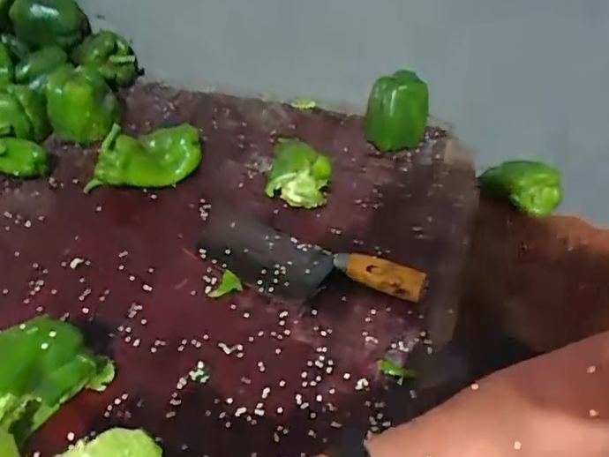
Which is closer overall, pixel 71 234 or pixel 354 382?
pixel 354 382

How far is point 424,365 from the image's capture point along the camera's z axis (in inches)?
20.62

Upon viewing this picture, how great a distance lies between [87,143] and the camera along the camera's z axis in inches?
30.34

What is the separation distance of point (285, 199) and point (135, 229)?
0.176 meters

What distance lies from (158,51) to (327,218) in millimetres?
408

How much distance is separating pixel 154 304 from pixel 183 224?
0.380ft

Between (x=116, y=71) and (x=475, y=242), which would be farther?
(x=116, y=71)

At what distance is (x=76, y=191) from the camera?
0.713 metres

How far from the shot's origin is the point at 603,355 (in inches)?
12.70

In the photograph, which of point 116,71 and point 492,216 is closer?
point 492,216

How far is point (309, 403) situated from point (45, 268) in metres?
0.328

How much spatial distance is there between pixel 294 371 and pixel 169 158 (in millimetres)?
324

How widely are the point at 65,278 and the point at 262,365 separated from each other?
0.792 feet

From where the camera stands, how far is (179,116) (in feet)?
2.688

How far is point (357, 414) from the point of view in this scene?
0.492m

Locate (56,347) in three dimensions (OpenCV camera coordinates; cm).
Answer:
(-20.0, 9.6, 46.2)

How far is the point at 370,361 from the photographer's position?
1.732 feet

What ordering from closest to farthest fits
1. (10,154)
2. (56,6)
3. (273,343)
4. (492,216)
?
1. (273,343)
2. (492,216)
3. (10,154)
4. (56,6)

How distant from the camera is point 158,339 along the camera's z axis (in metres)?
0.549

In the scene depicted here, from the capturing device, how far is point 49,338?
461 mm

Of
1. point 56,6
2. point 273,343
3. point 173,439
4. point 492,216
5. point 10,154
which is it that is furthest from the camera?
point 56,6

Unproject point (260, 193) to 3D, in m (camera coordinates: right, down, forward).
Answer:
(-0.054, -0.043, 0.709)

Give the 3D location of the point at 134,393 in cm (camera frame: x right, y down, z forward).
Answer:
(-15.0, 14.6, 50.6)
